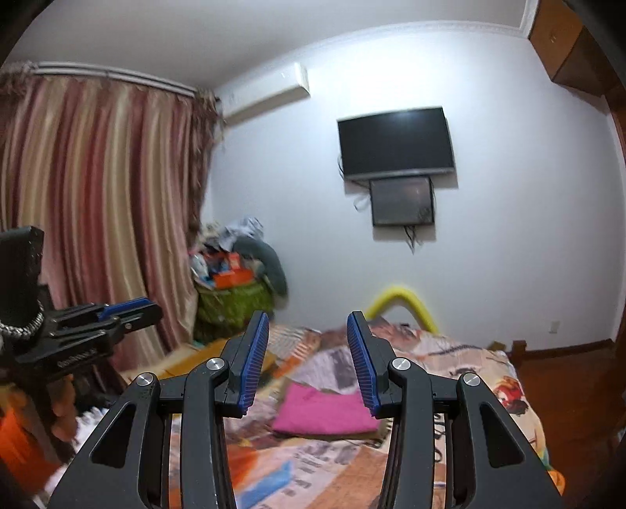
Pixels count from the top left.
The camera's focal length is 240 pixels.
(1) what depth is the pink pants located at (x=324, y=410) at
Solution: roughly 20.2 in
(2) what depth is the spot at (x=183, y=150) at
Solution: roughly 72.1 in
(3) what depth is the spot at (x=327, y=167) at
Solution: roughly 64.2 in
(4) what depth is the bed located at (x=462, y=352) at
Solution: roughly 24.6 in
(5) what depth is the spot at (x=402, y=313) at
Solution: roughly 59.9 in
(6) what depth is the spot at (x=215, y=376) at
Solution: roughly 2.8 in
